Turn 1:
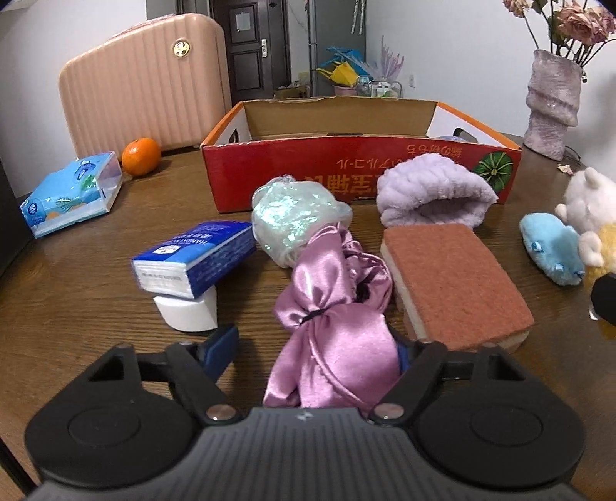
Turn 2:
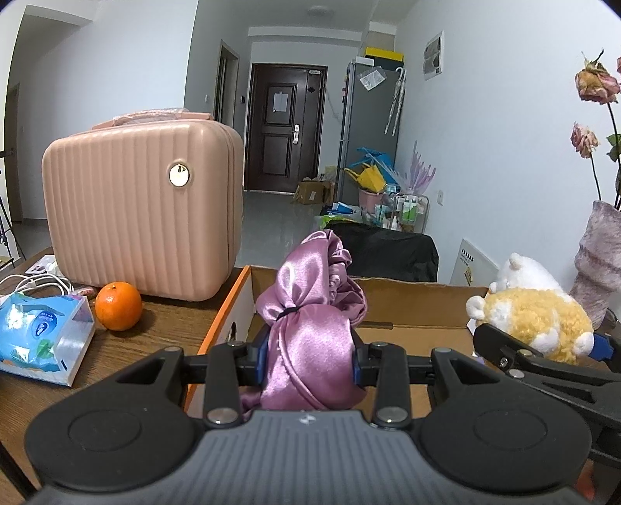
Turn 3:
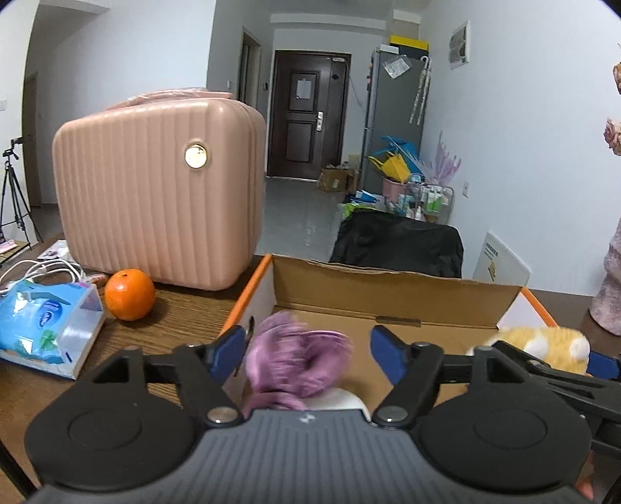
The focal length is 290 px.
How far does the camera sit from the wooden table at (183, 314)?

31.6cm.

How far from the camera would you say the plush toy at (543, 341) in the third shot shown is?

12.9cm.

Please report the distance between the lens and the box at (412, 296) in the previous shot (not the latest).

34.8cm.

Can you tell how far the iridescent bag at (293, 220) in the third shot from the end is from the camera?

17.6cm.

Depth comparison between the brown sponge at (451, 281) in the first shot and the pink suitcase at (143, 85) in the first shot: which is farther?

The pink suitcase.

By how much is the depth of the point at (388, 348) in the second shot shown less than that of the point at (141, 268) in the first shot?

5.7cm.

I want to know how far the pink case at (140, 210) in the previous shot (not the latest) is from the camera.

30.3cm.

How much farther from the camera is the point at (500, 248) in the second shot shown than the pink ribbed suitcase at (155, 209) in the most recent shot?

72.0cm.

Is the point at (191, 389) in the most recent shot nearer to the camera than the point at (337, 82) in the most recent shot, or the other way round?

The point at (191, 389) in the most recent shot.

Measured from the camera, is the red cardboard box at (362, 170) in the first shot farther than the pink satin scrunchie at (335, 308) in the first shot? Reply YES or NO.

YES.

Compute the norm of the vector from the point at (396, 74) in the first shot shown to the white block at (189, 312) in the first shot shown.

218.8cm.

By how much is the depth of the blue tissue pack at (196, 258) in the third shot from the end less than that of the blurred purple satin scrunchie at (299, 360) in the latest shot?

4.0cm.

